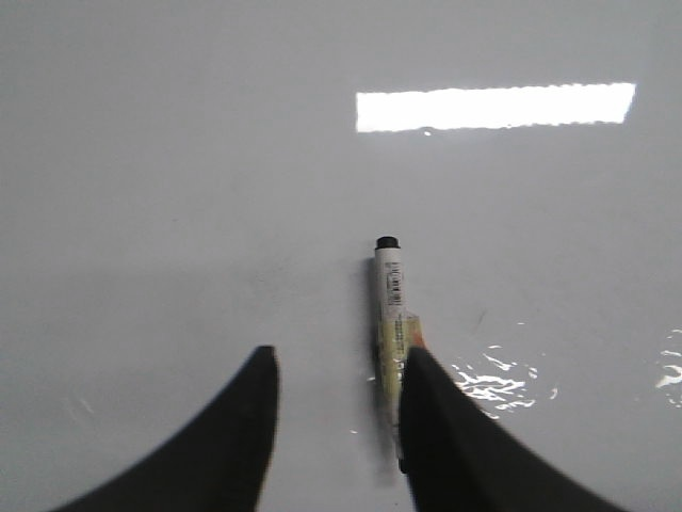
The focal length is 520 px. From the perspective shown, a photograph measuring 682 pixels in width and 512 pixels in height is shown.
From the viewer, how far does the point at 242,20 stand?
0.35 meters

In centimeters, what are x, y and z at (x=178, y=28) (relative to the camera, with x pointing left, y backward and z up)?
(10.7, -34.6, 13.5)

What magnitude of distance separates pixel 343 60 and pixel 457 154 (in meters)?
0.10

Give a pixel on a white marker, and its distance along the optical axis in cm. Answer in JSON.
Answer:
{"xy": [391, 292], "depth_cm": 30.2}

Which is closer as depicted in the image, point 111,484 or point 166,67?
point 111,484

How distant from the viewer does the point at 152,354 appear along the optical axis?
315 mm

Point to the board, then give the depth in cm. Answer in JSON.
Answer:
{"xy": [160, 160], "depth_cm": 33.3}

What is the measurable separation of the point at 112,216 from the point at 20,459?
0.15 meters

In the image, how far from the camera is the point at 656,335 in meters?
0.33

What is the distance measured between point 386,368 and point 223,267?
11.6cm

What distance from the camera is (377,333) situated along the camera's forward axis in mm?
323

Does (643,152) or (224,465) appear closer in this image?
(224,465)

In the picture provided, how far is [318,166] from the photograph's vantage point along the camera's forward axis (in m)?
0.34

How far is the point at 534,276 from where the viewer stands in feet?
1.09

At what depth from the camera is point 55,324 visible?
315 mm

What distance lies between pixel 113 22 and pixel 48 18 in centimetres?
4.2

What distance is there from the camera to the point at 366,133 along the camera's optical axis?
0.34m

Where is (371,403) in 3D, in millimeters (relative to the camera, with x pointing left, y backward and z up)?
(-18, -316, -101)

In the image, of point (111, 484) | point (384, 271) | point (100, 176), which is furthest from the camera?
point (100, 176)
